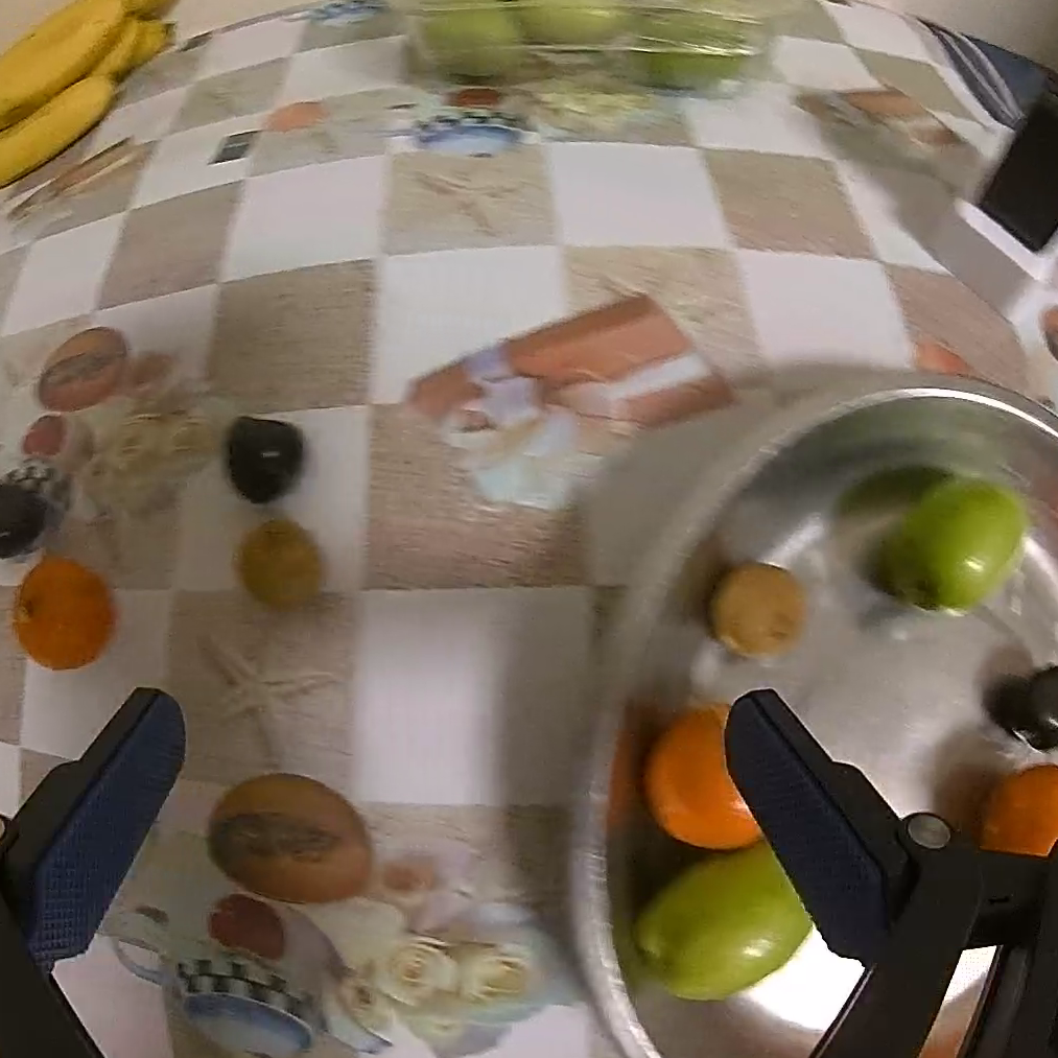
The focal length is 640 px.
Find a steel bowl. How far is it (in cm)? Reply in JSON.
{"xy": [891, 681], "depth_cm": 15.2}
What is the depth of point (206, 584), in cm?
19.3
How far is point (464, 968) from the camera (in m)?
0.144
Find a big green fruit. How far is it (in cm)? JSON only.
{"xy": [728, 922], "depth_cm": 11.1}
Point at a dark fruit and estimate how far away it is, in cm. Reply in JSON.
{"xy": [264, 450], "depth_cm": 18.2}
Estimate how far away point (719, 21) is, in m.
0.192
